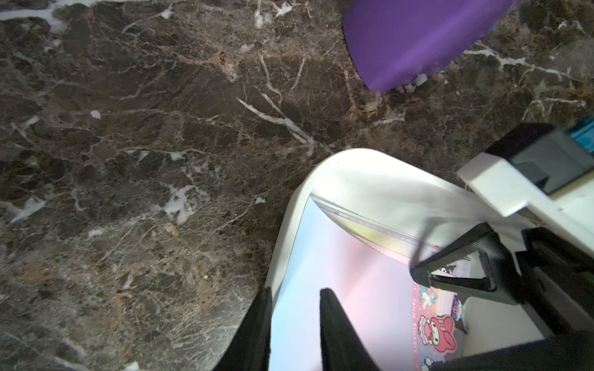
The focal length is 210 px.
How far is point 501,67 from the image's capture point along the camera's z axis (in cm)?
28.8

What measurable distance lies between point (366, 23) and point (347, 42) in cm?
2.9

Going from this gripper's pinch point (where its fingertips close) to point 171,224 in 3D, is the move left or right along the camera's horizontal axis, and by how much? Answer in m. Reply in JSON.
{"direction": "left", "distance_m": 0.094}

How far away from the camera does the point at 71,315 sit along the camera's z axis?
0.142 meters

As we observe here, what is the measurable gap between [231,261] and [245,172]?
0.230ft

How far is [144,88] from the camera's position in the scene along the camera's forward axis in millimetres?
165

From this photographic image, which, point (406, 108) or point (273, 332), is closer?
point (273, 332)

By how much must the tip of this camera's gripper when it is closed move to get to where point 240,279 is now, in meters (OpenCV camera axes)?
(-0.043, 0.027, 0.077)

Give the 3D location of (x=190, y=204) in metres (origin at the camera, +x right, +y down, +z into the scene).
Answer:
(-0.081, 0.019, 0.167)

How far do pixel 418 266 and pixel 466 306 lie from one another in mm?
75

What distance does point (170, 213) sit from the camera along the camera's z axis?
0.535 feet

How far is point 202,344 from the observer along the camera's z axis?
0.162 meters

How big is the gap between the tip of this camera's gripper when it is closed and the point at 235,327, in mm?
106

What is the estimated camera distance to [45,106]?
147 mm

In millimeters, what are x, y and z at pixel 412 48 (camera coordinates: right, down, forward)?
(99, -101, 170)

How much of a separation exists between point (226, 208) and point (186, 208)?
3.1 centimetres

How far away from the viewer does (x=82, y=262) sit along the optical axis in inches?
5.74

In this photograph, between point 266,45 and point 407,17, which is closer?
point 407,17

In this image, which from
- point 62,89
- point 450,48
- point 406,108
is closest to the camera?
point 62,89

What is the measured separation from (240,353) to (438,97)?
1.000 feet

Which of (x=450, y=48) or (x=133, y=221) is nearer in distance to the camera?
(x=133, y=221)

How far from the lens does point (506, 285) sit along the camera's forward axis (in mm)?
162

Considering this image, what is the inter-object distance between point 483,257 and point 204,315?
0.766 feet

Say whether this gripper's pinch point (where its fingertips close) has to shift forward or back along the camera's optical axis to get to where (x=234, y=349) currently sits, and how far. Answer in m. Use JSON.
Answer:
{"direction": "back", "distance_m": 0.033}

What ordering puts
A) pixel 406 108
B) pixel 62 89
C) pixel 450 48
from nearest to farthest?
pixel 62 89 → pixel 450 48 → pixel 406 108

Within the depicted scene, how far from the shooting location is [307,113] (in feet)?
0.661

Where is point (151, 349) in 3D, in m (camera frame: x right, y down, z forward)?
(-0.103, 0.117, 0.153)
